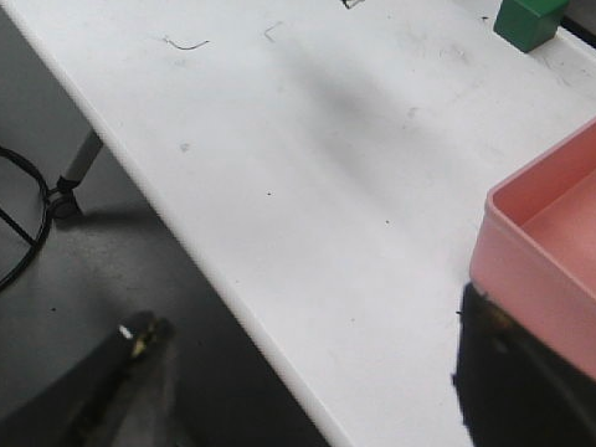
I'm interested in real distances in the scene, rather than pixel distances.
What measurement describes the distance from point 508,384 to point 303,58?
0.58 meters

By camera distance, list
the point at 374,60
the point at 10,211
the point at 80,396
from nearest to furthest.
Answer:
the point at 80,396 → the point at 374,60 → the point at 10,211

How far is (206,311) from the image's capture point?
4.251ft

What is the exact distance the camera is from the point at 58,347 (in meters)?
1.25

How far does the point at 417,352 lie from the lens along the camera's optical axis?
463mm

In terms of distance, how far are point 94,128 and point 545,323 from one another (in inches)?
16.88

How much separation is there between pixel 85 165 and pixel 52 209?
0.12 metres

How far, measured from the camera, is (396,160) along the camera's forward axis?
0.56 m

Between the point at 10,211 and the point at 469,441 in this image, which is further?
the point at 10,211

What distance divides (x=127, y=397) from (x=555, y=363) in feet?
0.20

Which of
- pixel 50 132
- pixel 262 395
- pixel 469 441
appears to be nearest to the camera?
pixel 469 441

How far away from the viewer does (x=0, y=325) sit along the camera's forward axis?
1270mm

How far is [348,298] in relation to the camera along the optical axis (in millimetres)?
486

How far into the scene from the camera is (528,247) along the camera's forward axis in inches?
15.93

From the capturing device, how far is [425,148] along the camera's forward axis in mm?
572

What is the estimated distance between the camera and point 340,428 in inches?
17.00

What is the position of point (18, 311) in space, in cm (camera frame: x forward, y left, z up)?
(129.0, 57.8, -17.9)

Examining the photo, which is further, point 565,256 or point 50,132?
point 50,132

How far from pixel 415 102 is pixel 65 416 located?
0.56 meters

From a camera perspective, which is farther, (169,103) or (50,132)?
(50,132)

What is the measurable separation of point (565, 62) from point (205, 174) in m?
0.40

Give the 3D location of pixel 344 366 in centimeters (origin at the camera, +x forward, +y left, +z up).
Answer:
(45.5, -3.4, -10.4)

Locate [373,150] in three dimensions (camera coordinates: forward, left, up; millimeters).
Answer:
(568, -70, 68)
